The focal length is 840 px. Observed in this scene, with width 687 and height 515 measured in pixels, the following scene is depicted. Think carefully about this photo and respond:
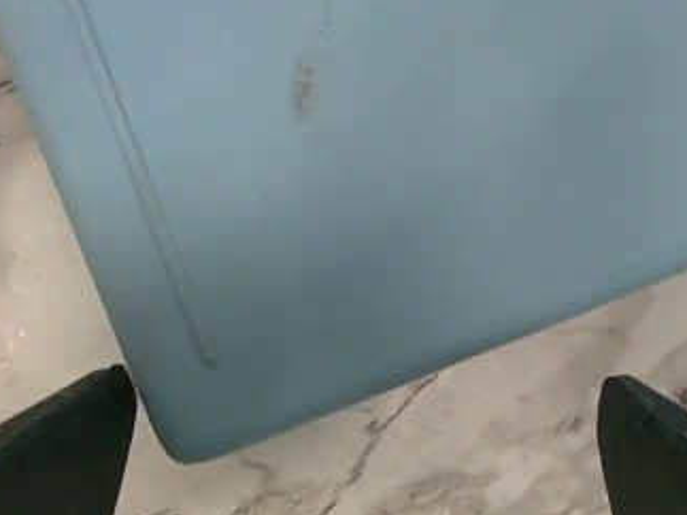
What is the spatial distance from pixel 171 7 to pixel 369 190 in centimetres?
4.4

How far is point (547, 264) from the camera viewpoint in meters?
0.151

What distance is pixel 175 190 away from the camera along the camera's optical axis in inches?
5.52

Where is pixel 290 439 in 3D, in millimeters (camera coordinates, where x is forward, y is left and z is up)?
(229, 14, -50)

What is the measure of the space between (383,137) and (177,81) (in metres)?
0.035

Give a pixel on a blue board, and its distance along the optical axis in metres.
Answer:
(515,54), 0.148 metres

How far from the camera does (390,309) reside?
14.6 centimetres

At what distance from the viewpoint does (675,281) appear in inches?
9.69

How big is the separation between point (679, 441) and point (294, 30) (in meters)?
0.089

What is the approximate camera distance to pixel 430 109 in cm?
14.6

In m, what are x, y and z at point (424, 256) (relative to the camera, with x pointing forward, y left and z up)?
(0.147, -0.014, 0.000)

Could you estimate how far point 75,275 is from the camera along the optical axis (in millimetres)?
220

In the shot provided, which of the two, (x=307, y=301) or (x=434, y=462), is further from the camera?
(x=434, y=462)

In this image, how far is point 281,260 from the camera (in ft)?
0.469

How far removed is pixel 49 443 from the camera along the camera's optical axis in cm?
11.9

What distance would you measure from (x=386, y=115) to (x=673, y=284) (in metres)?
0.141
